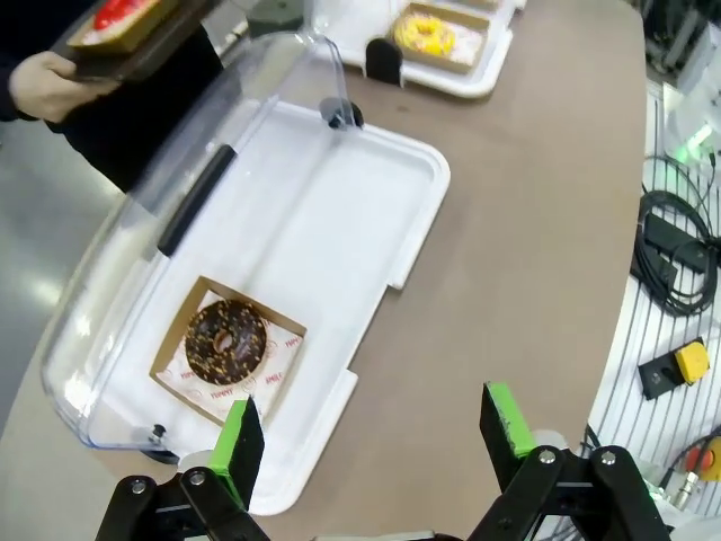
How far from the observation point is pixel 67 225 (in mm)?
1624

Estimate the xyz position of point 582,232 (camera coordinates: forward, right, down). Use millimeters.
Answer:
(452, 278, -54)

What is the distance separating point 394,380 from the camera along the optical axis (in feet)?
1.361

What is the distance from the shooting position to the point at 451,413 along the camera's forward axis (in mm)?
399

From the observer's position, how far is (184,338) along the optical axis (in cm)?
42.7

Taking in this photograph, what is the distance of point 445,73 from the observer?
525 mm

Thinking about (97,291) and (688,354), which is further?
(688,354)

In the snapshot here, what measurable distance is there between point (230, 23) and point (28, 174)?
1490 millimetres

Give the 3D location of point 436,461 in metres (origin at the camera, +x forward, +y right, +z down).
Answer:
(0.383, 0.079, 0.190)

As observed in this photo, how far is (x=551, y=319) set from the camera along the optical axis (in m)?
0.422

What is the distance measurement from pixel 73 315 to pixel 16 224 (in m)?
2.200

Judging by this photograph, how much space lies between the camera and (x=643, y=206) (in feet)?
1.973

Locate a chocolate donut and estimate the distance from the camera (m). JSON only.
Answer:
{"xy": [228, 342], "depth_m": 0.411}

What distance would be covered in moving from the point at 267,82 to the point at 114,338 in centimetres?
24.8

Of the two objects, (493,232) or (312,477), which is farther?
(493,232)

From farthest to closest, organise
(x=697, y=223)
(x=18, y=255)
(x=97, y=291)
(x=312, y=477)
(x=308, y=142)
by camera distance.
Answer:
(x=18, y=255) > (x=697, y=223) > (x=308, y=142) > (x=312, y=477) > (x=97, y=291)

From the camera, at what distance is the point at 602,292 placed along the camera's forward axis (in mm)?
427

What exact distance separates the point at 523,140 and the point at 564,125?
0.080 m
